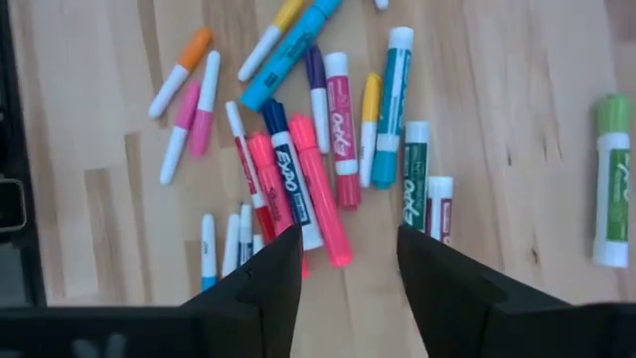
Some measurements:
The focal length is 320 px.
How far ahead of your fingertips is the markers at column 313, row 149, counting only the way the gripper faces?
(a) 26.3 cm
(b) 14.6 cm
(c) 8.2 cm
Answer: (b)
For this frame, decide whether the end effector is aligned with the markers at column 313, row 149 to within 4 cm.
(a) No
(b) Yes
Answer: (b)
